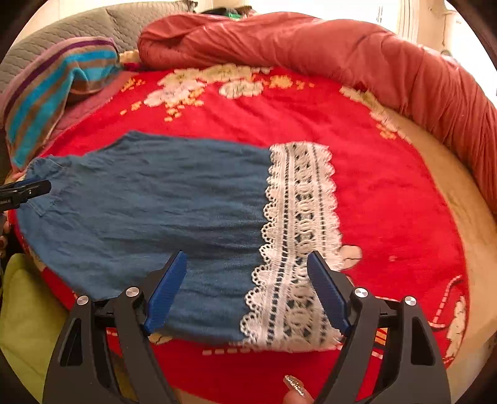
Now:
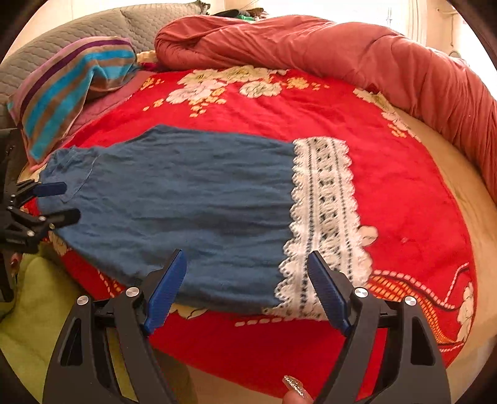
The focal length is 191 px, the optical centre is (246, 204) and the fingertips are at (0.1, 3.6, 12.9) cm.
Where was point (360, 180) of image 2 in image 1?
[344, 191]
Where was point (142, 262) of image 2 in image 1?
[109, 287]
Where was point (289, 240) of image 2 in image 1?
[258, 266]
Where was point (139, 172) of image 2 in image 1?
[108, 184]
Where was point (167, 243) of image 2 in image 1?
[132, 267]
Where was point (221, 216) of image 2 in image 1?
[186, 238]
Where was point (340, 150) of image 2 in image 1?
[321, 157]
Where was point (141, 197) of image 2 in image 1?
[108, 214]
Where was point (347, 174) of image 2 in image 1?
[329, 186]
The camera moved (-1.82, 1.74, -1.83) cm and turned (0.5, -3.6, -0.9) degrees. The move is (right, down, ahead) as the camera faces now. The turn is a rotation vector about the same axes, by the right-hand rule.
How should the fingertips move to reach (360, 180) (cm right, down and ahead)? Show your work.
In image 1: (344, 191)
Lens distortion: too large to triangulate
Estimated depth ~ 20.1 cm
Right of the camera ~ 13.7 cm
Down from the camera ~ -3.0 cm
From the fingertips = (right, down, depth) - fingertips = (13.7, -3.0, 20.1) - (0.1, 3.6, 12.9) = (13.6, -6.6, 7.2) cm
If I closed now, would that point be between the fingertips? no
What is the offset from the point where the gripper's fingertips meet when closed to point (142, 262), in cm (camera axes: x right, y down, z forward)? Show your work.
In image 1: (109, 287)
Lens distortion: too large to triangulate
Estimated depth ~ 14.2 cm
Right of the camera ~ -9.0 cm
Down from the camera ~ 5.0 cm
From the fingertips = (right, down, depth) - fingertips = (-9.0, 5.0, 14.2) - (0.1, 3.6, 12.9) = (-9.1, 1.4, 1.3) cm
If I closed now, would that point be between the fingertips? no
